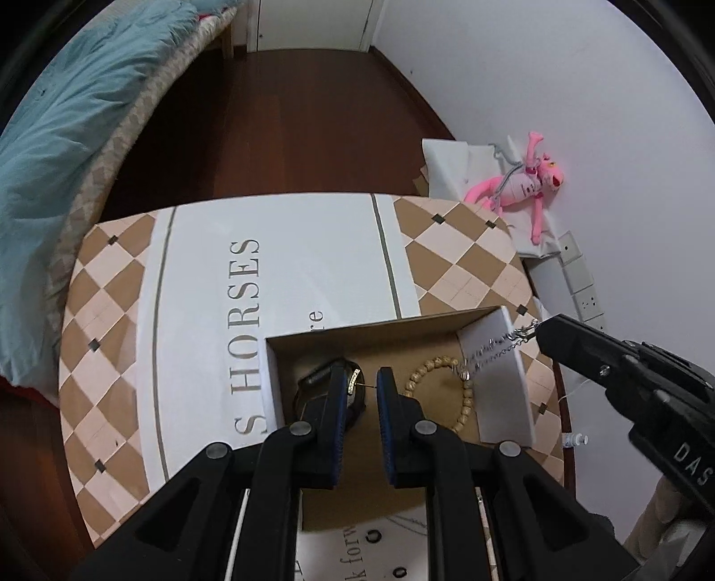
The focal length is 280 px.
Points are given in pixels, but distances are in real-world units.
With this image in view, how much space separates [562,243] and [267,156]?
1.044 metres

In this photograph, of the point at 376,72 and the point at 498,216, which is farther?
the point at 376,72

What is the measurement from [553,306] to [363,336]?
0.826 meters

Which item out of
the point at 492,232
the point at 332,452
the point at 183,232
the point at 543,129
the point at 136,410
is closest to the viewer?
the point at 332,452

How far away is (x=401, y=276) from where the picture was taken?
0.883 ft

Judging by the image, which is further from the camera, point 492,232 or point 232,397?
point 492,232

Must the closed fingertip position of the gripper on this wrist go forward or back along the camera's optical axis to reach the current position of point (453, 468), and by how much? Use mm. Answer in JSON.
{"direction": "back", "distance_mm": 69}

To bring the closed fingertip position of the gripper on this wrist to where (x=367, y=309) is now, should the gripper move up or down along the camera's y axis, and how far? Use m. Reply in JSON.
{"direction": "up", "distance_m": 0.030}

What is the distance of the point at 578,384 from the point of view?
636mm

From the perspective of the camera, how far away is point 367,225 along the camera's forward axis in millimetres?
282

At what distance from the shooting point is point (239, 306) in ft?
0.738

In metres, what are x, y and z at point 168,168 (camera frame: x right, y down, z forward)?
(-0.729, -0.516, 0.759)

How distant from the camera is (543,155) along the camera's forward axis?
1.959 feet

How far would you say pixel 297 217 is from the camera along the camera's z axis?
0.269 m

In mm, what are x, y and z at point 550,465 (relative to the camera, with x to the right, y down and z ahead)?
(230, 195, 227)

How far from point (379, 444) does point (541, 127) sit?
0.960 m

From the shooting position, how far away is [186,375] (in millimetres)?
194

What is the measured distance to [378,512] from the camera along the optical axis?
134 millimetres

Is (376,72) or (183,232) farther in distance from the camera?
(376,72)

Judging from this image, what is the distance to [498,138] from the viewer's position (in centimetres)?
79.0

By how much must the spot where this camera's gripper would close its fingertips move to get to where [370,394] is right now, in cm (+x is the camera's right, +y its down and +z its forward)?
(0.9, 4.1, 9.1)

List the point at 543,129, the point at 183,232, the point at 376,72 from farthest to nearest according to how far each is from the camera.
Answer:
1. the point at 376,72
2. the point at 543,129
3. the point at 183,232

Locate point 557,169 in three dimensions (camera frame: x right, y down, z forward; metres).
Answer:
(0.561, -0.384, 0.559)

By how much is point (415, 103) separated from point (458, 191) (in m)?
0.951

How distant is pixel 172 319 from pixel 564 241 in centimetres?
92.6

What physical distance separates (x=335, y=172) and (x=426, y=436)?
97.1 centimetres

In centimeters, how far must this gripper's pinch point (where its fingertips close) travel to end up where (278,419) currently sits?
5.8
